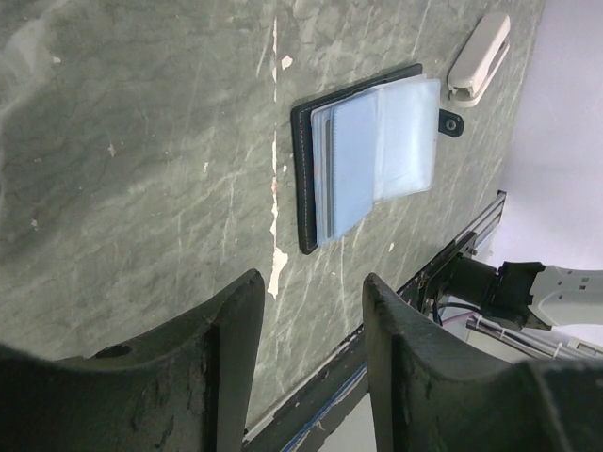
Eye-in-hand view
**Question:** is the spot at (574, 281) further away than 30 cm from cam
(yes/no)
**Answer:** yes

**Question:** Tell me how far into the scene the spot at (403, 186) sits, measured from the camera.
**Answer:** approx. 33.7 cm

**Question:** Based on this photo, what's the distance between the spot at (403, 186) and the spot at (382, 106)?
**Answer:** approx. 7.4 cm

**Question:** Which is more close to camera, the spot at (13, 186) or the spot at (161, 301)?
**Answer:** the spot at (13, 186)

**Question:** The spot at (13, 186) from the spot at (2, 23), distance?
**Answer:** approx. 5.1 cm

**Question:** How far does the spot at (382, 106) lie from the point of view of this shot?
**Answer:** approx. 29.4 cm

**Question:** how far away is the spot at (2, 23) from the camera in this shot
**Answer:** approx. 12.8 cm

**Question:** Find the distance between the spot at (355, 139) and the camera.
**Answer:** approx. 27.6 cm

